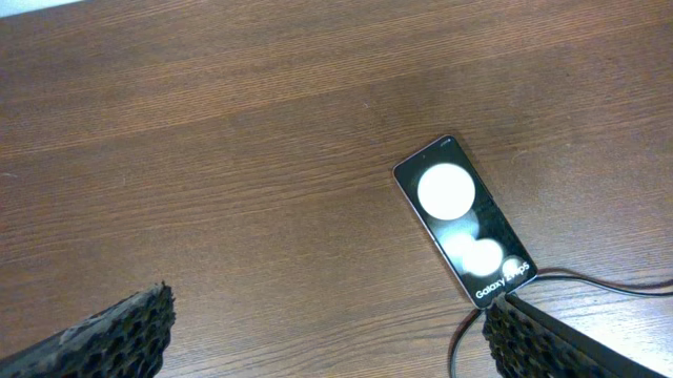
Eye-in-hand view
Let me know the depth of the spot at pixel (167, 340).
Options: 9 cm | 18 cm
9 cm
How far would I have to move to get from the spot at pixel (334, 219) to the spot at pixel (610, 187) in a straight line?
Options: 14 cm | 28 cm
28 cm
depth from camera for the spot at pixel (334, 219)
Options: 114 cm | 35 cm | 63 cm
35 cm
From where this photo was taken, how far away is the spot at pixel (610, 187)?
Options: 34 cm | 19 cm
34 cm
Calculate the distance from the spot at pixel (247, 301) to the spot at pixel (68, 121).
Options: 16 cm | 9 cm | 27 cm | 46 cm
27 cm
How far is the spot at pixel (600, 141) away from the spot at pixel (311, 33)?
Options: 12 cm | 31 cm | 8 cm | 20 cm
31 cm
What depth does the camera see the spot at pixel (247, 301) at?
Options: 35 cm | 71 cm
35 cm
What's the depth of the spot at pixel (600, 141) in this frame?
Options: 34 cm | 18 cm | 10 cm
34 cm
